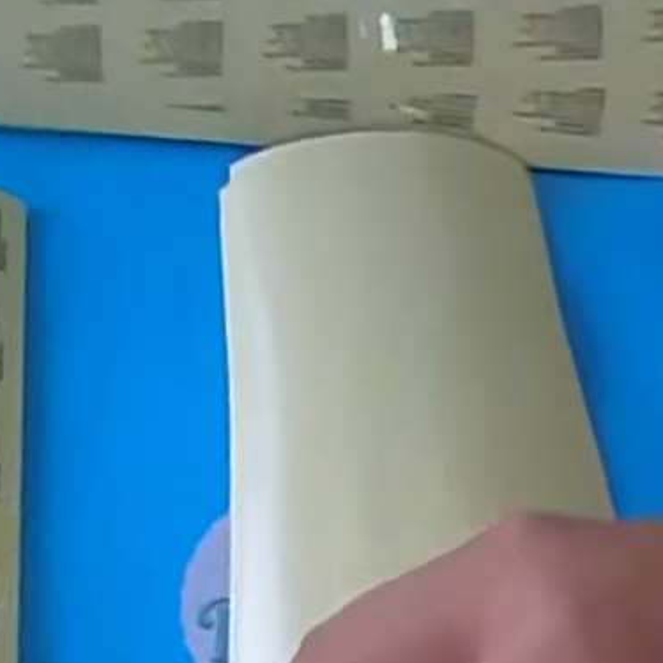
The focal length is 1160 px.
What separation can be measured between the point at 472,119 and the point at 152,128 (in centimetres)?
10.0

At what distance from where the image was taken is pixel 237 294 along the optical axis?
1.094 feet

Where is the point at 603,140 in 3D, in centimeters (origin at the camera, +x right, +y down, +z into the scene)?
(8.2, -5.8, 36.1)

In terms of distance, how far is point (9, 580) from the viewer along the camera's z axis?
284 millimetres

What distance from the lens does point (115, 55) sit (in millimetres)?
361

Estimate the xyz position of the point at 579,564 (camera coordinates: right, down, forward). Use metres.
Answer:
(0.040, 0.038, 0.188)

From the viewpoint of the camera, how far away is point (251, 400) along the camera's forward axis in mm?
315

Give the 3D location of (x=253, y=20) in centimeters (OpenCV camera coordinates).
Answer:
(-2.4, -9.5, 36.0)

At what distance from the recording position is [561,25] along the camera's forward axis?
356 millimetres

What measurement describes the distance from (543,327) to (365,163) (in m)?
0.072

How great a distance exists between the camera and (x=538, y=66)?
0.357 m

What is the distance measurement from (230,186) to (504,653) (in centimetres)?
20.8

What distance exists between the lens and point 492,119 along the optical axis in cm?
36.1

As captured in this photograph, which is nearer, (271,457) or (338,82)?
(271,457)

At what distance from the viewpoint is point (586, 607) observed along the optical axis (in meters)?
0.182

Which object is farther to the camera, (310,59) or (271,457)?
(310,59)

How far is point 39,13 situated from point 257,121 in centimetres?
7.4

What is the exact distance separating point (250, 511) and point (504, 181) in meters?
0.132

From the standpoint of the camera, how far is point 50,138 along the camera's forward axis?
0.373m

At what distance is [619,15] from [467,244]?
8.4 cm

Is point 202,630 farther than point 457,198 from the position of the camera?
No
